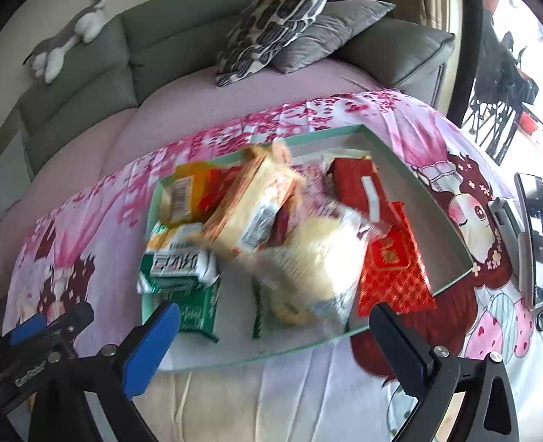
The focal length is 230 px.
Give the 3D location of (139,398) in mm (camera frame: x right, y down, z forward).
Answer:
(-132, 171, 143)

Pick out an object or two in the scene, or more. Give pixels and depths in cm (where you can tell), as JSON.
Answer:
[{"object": "red pack", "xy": [384, 241], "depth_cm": 17.5}, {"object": "yellow pack", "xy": [183, 196], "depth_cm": 21.4}, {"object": "stand", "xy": [523, 264]}, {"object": "tan biscuit pack", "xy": [253, 211], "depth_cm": 16.3}, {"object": "green pack", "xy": [191, 292], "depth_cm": 17.6}, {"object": "pale green tray", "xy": [418, 221], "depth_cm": 20.3}]

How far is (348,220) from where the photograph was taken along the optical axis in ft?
0.480

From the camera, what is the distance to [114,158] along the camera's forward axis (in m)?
0.452

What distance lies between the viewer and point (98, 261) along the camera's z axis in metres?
0.253

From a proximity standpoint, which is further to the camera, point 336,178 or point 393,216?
point 336,178

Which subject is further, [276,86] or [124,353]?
[276,86]

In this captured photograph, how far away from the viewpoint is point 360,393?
0.129m

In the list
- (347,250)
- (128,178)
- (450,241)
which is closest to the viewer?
(347,250)

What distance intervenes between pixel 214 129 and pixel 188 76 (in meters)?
0.526

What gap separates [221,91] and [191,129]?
14.0 cm

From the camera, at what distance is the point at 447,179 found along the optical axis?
0.765 feet

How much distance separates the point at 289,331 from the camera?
17.0 centimetres

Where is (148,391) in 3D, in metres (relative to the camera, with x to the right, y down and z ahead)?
(-0.119, 0.161, 0.149)

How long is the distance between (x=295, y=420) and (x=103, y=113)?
116.9cm

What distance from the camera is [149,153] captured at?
1.319ft

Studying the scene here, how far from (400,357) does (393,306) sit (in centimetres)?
7.8

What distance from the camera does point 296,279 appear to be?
0.448 feet
